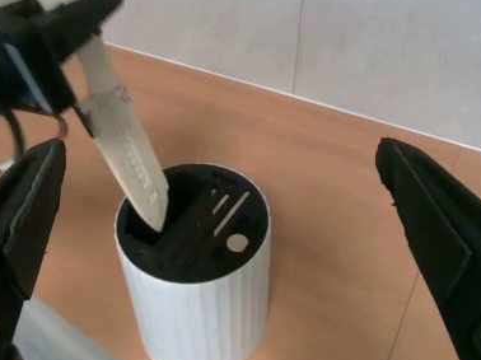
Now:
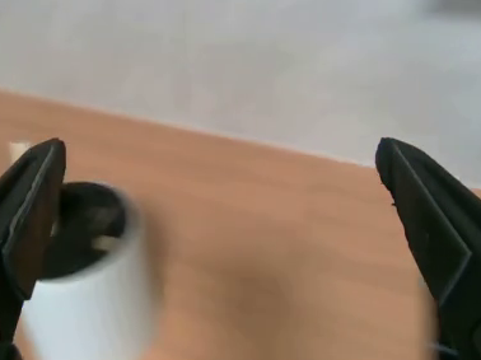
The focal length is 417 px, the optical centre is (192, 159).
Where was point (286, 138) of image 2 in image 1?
[445, 116]
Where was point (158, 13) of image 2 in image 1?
out of view
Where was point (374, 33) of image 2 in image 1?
out of view
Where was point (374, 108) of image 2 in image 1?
out of view
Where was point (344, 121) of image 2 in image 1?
out of view
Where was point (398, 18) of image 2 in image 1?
out of view
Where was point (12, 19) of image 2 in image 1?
out of view
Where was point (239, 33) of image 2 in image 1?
out of view
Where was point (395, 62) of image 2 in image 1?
out of view
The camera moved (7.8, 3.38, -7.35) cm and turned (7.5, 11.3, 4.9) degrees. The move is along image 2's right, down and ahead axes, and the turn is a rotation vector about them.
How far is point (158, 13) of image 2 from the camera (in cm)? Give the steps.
Same point in image 1: out of view, so can't triangulate
Depth by eye ≈ 74.8 cm
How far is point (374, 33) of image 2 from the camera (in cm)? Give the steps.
Same point in image 1: out of view, so can't triangulate
Depth by eye ≈ 62.8 cm
